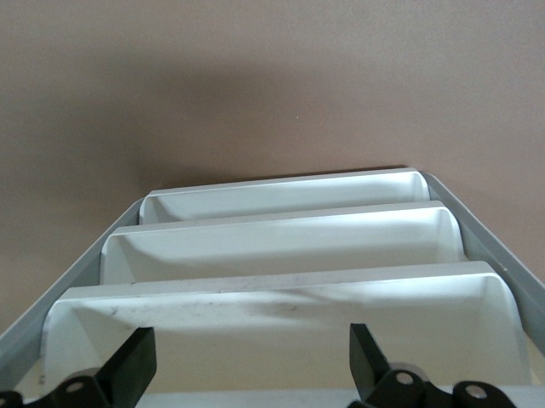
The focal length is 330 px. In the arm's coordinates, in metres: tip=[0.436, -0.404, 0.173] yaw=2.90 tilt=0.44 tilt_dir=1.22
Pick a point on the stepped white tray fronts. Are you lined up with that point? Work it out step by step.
Stepped white tray fronts: pixel (281, 234)
Going straight down, the gripper lands at: (258, 296)
Gap right in the image ≈ 0.011 m
Gap up in the image ≈ -0.003 m
Image right, in the arm's axes = (cos(yaw), sin(yaw)) = (cos(2.90), sin(2.90)) = (-0.971, 0.239)
Image up, in the arm's axes = (-sin(yaw), cos(yaw)) = (-0.239, -0.971)
Move = gap right × image right + gap up × image up = 0.011 × (-0.971, 0.239) + (-0.003) × (-0.239, -0.971) = (-0.010, 0.006) m
Target = tip + move = (0.436, -0.404) + (-0.010, 0.006) = (0.426, -0.398) m
Length of the move = √((-0.010)² + 0.006²) = 0.012 m
Lined up (within 0.02 m)? 0.012 < 0.02, so yes
